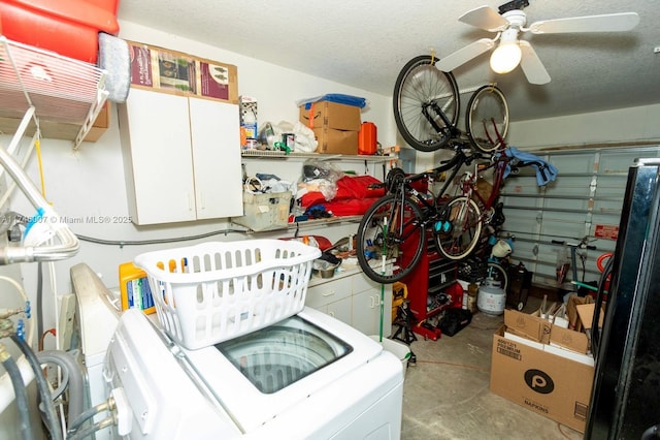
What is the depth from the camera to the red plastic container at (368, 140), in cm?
277.3
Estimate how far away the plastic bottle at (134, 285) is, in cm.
122.4
